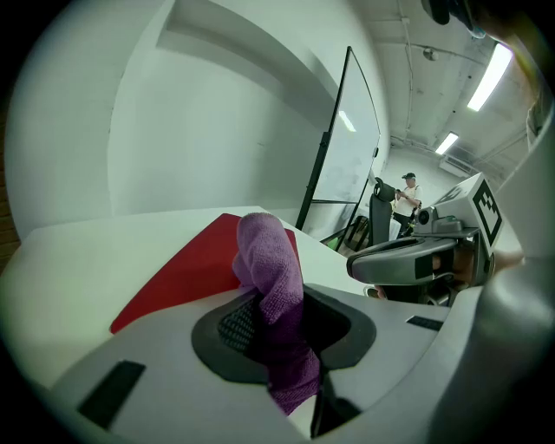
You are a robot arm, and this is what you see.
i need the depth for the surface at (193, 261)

6 inches

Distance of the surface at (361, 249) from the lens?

87 inches

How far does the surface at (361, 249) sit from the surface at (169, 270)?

107 inches

